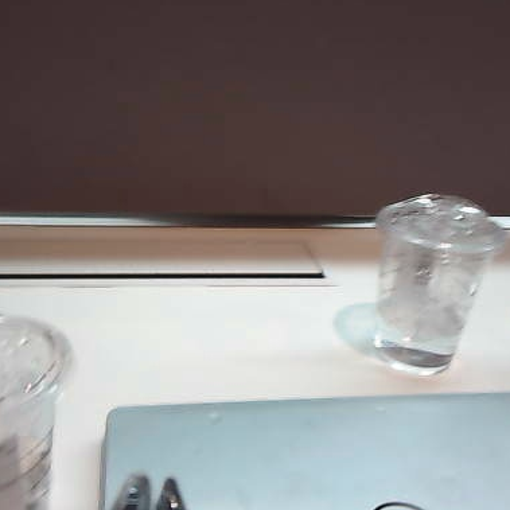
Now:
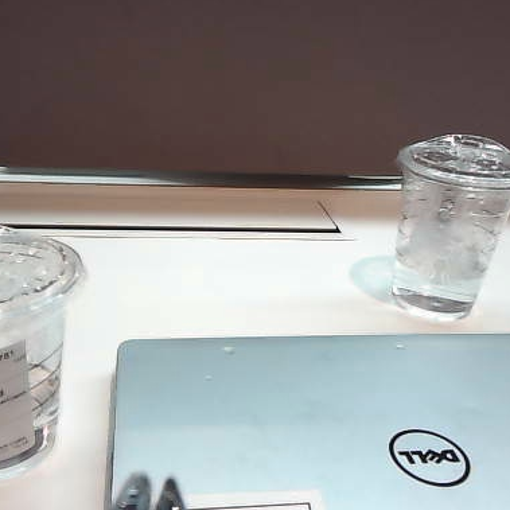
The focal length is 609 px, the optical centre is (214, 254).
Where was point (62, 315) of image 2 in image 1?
[52, 402]
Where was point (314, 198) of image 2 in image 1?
[301, 239]
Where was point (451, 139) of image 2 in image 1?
[427, 200]
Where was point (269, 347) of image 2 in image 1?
[254, 413]
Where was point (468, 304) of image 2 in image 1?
[448, 357]
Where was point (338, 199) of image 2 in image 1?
[324, 240]
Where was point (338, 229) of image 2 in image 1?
[323, 273]
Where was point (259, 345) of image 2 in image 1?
[244, 410]
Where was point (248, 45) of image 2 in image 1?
[234, 93]
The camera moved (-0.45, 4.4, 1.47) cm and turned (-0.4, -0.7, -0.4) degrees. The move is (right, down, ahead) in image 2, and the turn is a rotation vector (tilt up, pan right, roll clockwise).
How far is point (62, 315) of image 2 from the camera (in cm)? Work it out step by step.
Same point in image 1: (52, 402)
Lens distortion: small
With the camera's turn undone = (52, 402) rotated by (0.4, 0.7, 0.4) degrees = (59, 396)
Shift in y = 396 - 315 = 81 px
Pixels from centre = 396 - 254 = 142 px
Depth = (focal length × move down - pixels from centre × move ahead) / shift = (609 × 4.4 - 142 × 1.47) / 81 = (2679.6 - 208.74) / 81 = 2470.86 / 81 = 30.5 cm
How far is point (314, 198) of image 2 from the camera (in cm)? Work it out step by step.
Same point in image 1: (301, 239)
Lens distortion: small
With the camera's turn undone = (301, 239) rotated by (0.4, 0.7, 0.4) degrees = (309, 235)
Shift in y = 235 - 198 = 37 px
Pixels from centre = 235 - 254 = -19 px
Depth = (focal length × move down - pixels from centre × move ahead) / shift = (609 × 4.4 - (-19) × 1.47) / 37 = (2679.6 - (-27.93)) / 37 = 2707.53 / 37 = 73.2 cm
